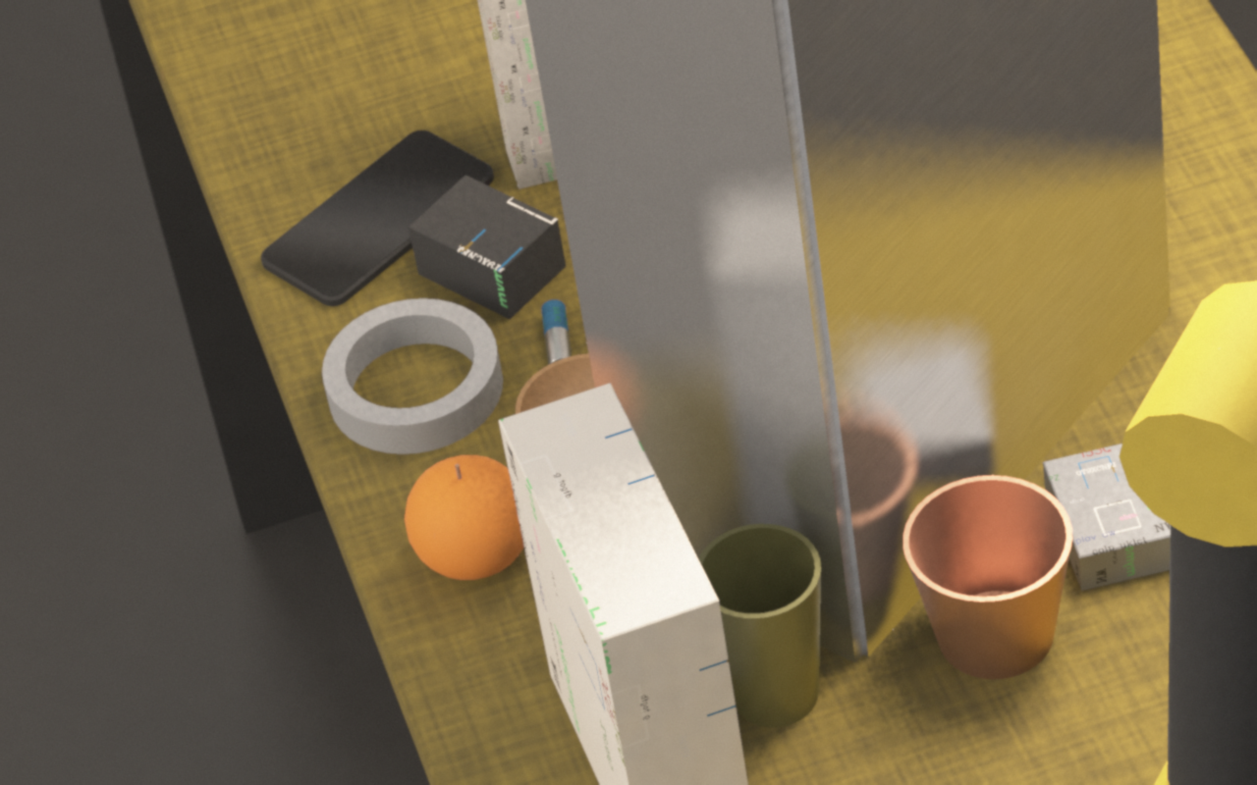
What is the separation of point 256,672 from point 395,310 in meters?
0.835

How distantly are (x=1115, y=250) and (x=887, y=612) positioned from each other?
24.5cm

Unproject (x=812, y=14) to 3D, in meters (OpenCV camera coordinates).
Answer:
(0.086, -0.178, 2.019)

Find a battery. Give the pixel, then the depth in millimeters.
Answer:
(556, 331), 2513 millimeters

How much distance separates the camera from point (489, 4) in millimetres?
2517

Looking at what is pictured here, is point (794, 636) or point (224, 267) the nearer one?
point (794, 636)

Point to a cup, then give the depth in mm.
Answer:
(768, 619), 2226 mm

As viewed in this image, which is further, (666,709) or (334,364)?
(334,364)

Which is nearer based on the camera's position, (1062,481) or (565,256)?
(1062,481)

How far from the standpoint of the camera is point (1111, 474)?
93.04 inches

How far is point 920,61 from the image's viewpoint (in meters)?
2.123

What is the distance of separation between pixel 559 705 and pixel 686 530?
0.118 meters

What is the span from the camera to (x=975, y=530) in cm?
232.2

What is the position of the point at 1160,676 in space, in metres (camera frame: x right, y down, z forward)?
(0.284, 0.152, 2.296)

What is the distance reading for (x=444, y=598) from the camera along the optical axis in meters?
2.397

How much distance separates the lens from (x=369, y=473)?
8.106 feet

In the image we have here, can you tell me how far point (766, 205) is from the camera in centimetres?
210.1

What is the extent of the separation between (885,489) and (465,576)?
256 mm

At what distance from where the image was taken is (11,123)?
3.789m
